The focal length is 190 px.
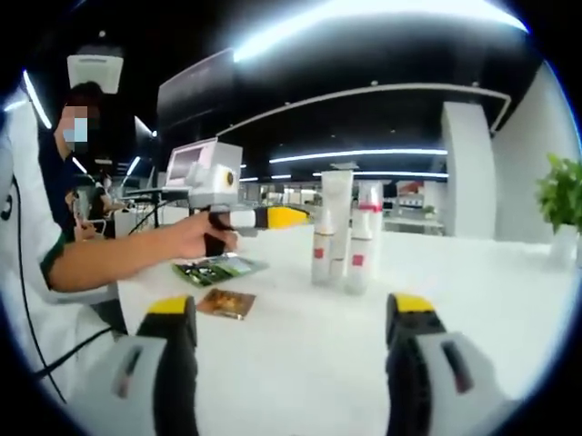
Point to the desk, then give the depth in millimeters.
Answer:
(300,345), 143 millimeters

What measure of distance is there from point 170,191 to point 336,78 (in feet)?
8.77

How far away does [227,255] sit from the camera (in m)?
0.41

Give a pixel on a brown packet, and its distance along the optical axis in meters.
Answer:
[227,302], 0.209 meters

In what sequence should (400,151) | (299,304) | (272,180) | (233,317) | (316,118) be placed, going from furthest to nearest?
(272,180), (400,151), (316,118), (299,304), (233,317)

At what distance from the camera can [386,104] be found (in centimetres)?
249.2

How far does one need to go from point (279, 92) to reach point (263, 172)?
3.23 metres

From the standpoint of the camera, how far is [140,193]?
613mm

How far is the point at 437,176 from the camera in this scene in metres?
3.94

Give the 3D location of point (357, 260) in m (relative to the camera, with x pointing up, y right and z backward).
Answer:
(-0.060, 0.092, -0.243)

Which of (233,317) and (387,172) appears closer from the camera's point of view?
(233,317)

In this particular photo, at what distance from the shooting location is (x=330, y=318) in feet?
0.62

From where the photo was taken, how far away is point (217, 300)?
0.697 feet

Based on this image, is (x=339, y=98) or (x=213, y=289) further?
(x=339, y=98)

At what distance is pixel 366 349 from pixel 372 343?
11mm

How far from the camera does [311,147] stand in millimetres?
4788

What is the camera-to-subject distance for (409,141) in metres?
3.43

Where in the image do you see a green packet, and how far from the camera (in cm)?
(216,269), 31.6 cm

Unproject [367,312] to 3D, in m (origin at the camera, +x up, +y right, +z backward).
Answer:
(-0.117, 0.094, -0.196)

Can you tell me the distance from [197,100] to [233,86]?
210 mm
